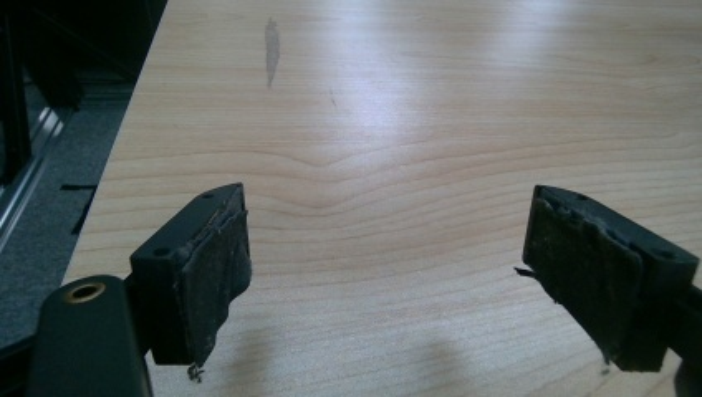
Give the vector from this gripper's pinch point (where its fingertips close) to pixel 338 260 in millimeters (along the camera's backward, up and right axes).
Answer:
(-21, -16, -14)

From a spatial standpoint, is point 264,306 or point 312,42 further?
point 312,42

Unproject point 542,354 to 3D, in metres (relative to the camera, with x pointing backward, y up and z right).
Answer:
(-0.119, -0.052, 0.064)

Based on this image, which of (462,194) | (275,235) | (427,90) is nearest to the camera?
(275,235)

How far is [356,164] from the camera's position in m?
0.170

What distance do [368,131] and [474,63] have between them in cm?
11.5

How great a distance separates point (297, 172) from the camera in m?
0.162

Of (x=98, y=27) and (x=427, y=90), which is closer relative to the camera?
(x=427, y=90)

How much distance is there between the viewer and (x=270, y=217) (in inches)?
5.69

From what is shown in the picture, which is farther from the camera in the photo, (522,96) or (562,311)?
(522,96)

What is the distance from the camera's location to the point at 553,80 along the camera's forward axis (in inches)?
9.70

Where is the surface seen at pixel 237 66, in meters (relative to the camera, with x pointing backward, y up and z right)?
(-0.215, 0.079, -0.068)

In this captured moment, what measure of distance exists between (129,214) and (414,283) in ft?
0.366

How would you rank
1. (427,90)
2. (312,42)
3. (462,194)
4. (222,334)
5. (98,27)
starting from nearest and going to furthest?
1. (222,334)
2. (462,194)
3. (427,90)
4. (312,42)
5. (98,27)

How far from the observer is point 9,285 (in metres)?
0.761

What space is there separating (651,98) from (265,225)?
0.896ft

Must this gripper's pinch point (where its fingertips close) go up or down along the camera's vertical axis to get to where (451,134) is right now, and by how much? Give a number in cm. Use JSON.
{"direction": "up", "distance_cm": 4.2}

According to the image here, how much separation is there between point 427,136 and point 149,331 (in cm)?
15.7

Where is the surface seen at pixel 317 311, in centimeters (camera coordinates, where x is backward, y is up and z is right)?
(-12.1, -3.8, -1.2)

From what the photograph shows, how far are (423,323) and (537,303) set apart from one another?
0.045 m

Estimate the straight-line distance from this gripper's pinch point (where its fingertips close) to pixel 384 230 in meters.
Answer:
0.033

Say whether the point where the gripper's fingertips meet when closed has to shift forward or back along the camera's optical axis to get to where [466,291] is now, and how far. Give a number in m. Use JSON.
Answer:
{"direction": "forward", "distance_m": 0.018}

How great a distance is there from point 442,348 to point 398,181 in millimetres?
76

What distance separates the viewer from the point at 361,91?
0.695 ft

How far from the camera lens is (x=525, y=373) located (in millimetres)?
115

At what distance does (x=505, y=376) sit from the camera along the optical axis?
11.3 centimetres

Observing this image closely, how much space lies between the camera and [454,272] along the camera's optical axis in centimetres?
13.7
